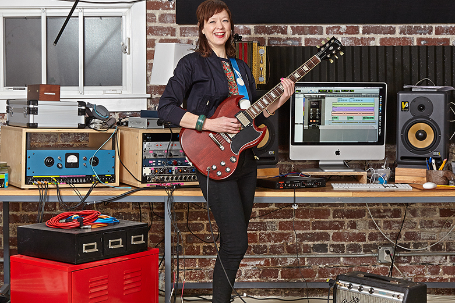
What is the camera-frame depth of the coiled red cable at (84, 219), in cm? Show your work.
Edges: (46, 222), (98, 217)
True size parallel to the image plane: about 26.5 cm
Size in pixels = sqrt((98 - 46)^2 + (222 - 217)^2) = 52 px
Focal length: about 590 px
Depth = focal length * true size / size in pixels = 590 * 26.5 / 52 = 300.7 cm
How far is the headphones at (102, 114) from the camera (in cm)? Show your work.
Edges: (85, 119), (115, 119)
True size parallel to the image plane: about 17.1 cm
Size in pixels = 115 - 85 = 30 px
Depth = focal length * true size / size in pixels = 590 * 17.1 / 30 = 336.3 cm
